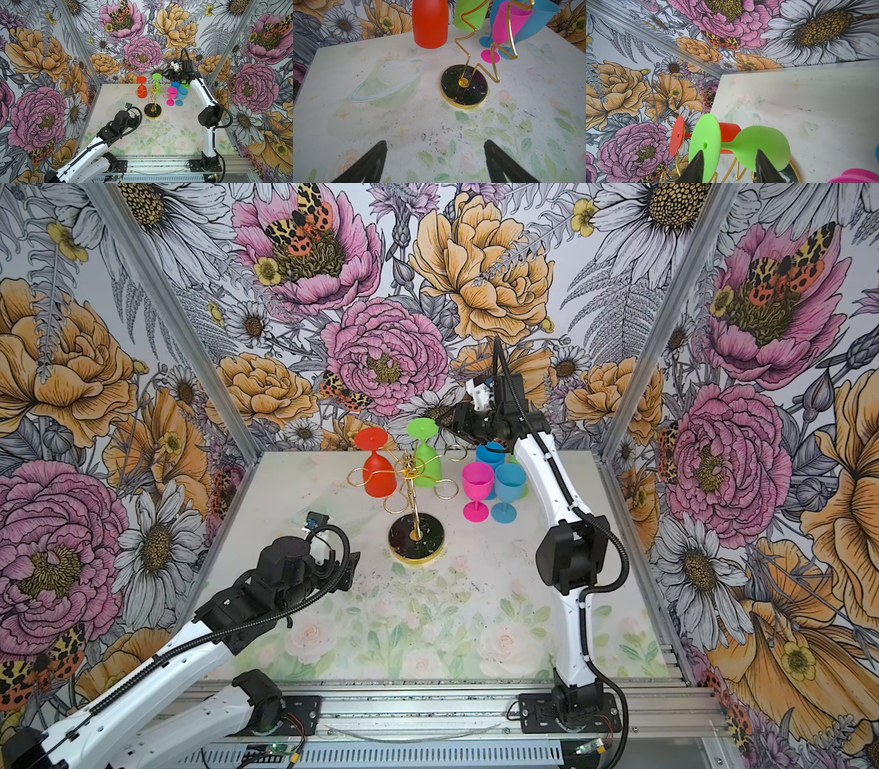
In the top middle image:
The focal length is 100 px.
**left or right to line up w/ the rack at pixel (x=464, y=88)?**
right

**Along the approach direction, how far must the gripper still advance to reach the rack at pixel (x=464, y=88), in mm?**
230

